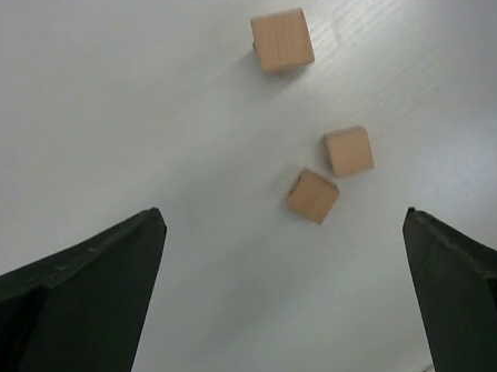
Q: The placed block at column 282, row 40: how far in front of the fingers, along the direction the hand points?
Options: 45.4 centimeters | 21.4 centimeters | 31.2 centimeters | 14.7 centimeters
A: 14.7 centimeters
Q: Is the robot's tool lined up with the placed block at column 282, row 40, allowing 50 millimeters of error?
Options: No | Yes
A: Yes
